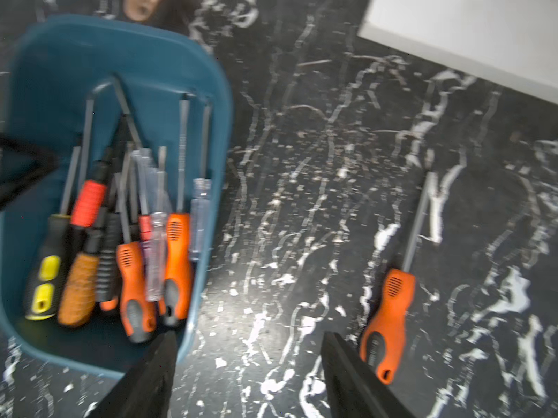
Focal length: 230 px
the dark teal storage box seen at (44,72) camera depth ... 16.6 centimetres
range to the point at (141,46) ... 17.3 centimetres
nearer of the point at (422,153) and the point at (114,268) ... the point at (114,268)
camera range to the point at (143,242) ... 20.4 centimetres
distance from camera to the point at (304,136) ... 22.8 centimetres
